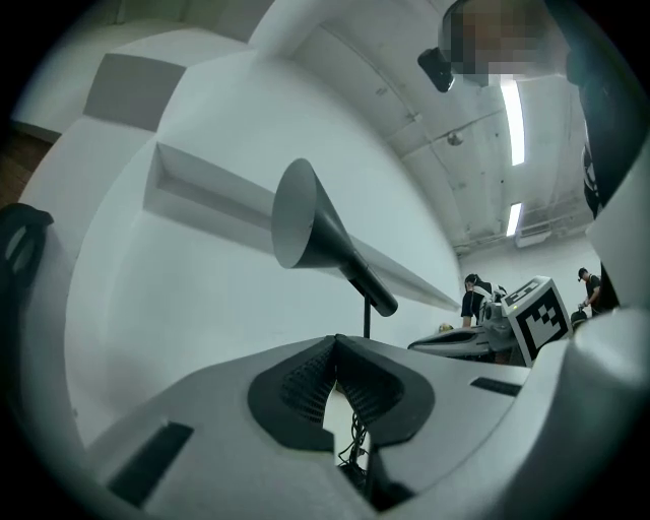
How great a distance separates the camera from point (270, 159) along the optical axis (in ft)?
1.495

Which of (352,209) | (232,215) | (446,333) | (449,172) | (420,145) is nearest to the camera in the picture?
(446,333)

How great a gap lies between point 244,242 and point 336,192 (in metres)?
0.432

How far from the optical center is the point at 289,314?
0.564 m

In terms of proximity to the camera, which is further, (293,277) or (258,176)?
(293,277)

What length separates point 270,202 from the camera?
0.503 metres

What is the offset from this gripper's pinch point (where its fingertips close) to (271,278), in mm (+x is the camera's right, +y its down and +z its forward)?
(-221, 17, 442)

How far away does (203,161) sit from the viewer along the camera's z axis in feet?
1.074

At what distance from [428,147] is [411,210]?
0.814 meters

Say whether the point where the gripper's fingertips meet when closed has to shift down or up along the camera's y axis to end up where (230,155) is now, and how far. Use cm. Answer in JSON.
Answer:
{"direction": "up", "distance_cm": 37.2}

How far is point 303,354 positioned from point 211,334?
488 mm

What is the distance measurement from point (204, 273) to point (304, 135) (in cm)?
69.6

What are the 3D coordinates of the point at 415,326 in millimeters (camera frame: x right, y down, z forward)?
(808, 617, 1245)

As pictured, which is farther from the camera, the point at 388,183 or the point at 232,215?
the point at 388,183

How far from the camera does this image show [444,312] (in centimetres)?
197.4

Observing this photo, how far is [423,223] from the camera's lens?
4.650 ft

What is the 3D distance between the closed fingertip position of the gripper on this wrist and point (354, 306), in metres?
0.737

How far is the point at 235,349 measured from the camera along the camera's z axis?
408 millimetres

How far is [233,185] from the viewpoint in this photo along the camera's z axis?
42.4 centimetres

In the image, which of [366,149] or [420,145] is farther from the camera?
[420,145]

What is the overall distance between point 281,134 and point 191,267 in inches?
23.35

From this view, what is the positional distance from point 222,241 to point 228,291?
17.4 centimetres

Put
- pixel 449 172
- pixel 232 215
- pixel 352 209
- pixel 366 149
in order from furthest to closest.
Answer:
pixel 449 172 → pixel 366 149 → pixel 352 209 → pixel 232 215

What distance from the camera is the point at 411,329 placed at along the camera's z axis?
1180 millimetres

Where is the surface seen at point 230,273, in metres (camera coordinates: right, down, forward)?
(-0.329, 0.046, 0.461)

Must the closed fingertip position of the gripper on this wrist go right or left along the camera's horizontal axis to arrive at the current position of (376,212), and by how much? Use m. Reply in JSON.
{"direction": "right", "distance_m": 0.261}

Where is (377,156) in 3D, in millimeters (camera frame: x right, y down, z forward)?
(384, -816, 1048)
